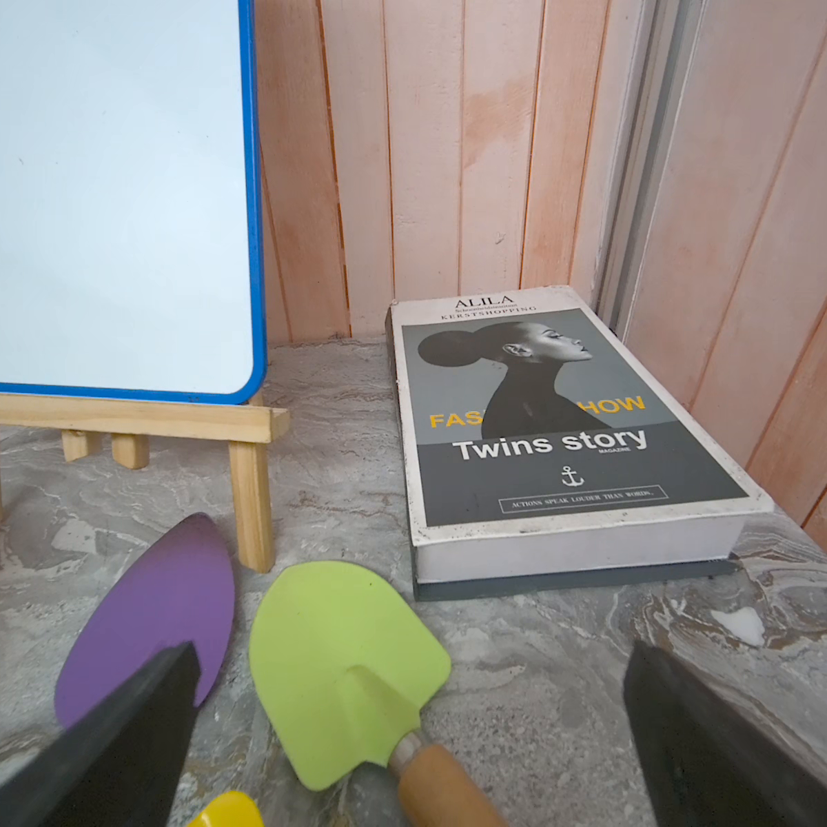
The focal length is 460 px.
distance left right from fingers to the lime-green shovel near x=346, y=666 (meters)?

Left by 0.032 m

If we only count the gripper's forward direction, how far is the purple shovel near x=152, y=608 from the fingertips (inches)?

Approx. 3.9 in

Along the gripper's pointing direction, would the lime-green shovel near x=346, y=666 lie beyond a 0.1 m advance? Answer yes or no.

No

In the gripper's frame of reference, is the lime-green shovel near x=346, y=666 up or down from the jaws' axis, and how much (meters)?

Down by 0.101 m

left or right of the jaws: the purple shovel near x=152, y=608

Left

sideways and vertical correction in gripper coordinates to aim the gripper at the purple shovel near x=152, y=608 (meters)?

Left by 0.130 m, then down by 0.095 m

